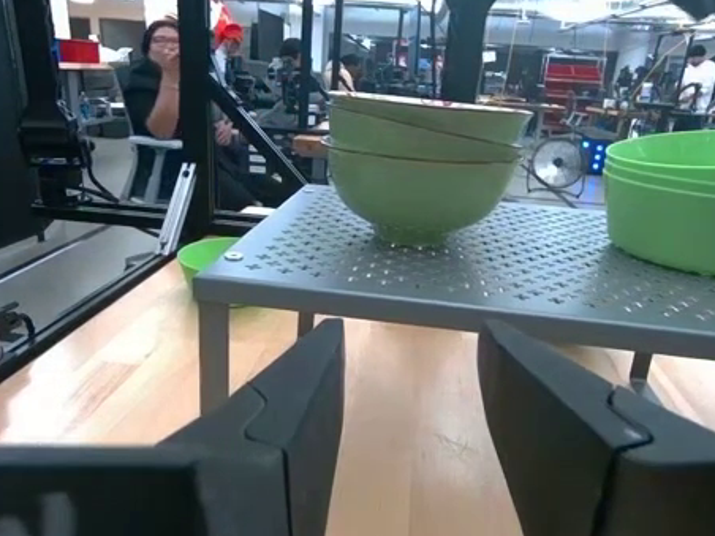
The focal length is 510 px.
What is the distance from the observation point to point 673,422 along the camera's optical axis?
62 mm

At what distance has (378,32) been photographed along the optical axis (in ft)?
10.075

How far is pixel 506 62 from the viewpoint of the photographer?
317.3 cm

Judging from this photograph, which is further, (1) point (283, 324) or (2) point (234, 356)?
(1) point (283, 324)

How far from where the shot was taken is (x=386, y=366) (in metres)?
0.496

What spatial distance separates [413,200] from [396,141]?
3.4cm

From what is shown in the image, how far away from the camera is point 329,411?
0.287 feet

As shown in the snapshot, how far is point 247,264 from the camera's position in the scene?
10.11 inches

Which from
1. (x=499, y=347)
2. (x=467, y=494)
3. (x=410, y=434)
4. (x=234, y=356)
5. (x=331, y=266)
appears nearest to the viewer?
(x=499, y=347)

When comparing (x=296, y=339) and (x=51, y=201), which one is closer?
(x=296, y=339)

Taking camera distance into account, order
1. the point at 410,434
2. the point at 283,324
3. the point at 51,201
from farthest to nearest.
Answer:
the point at 51,201, the point at 283,324, the point at 410,434

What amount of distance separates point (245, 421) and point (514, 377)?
0.142 ft

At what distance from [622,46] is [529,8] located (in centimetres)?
62.4

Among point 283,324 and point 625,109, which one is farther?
point 625,109

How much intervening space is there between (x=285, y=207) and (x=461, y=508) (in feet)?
0.776

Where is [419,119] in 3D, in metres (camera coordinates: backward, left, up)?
(-0.272, -0.033, 0.079)

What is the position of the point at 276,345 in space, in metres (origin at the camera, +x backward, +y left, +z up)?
(-0.513, 0.081, -0.077)

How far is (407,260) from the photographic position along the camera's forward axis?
0.284 m

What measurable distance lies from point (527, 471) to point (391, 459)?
311 millimetres

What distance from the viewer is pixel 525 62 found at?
10.379ft

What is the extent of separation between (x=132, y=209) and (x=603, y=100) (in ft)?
10.383

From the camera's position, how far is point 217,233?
85.5 centimetres

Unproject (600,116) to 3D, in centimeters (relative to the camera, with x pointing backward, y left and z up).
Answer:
(-324.0, -154.1, 96.3)
